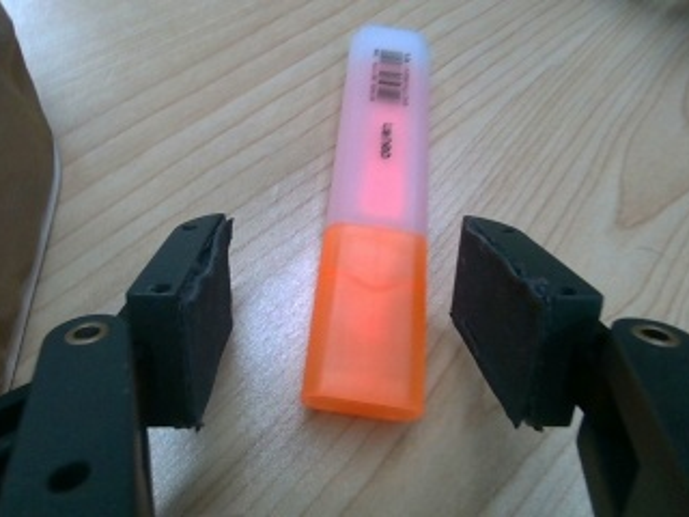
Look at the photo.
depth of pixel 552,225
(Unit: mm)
Roughly 134 millimeters

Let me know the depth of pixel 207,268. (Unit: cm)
Roughly 8.1 centimeters

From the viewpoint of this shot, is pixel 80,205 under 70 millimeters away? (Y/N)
N

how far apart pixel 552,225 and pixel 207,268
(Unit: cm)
Roughly 9.9 centimeters

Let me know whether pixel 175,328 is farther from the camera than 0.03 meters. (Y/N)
Y

